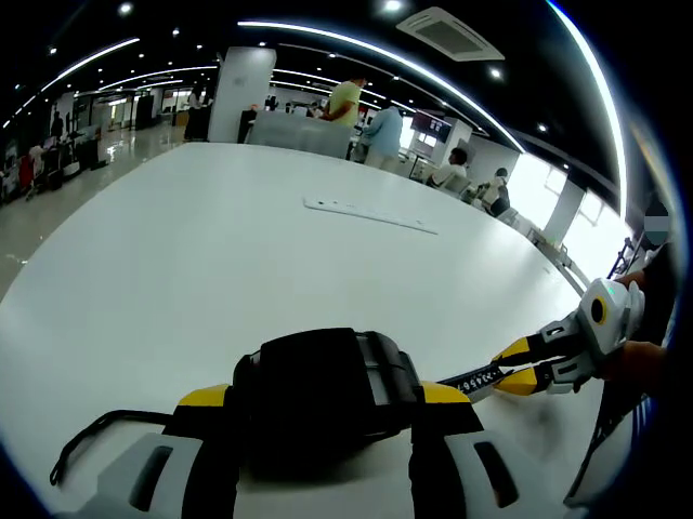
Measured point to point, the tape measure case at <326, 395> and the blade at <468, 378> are 0.167 meters apart.
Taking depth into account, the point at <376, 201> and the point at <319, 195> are 0.125 meters apart.
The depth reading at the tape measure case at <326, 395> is 0.064 meters.
